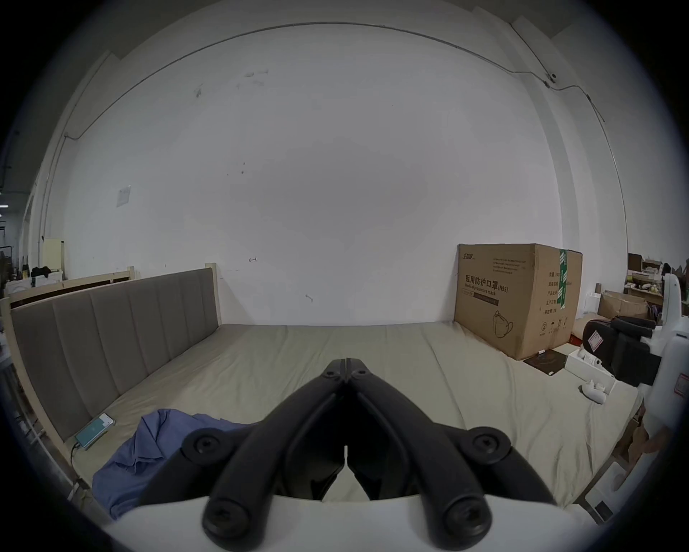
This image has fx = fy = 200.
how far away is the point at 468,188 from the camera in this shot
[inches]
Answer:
around 43.7 in
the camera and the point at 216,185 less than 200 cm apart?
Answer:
yes
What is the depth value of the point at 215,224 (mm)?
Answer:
around 1071 mm
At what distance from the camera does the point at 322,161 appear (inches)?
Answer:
around 41.9 in
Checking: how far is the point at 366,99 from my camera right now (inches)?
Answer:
around 39.8 in
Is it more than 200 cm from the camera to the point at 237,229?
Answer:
no
